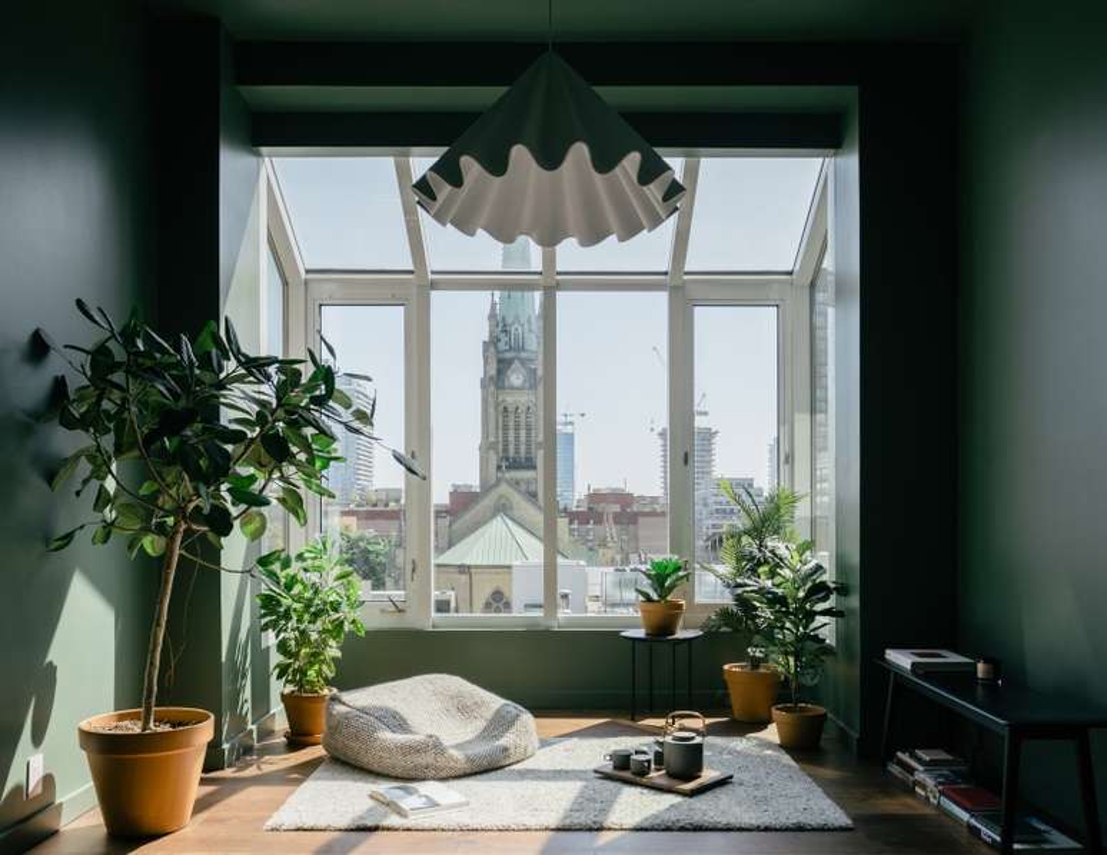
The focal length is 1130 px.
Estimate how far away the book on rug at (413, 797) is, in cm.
396.7
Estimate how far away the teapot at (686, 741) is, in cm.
411.3
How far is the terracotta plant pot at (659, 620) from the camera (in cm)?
543.0
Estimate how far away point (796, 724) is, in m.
4.852
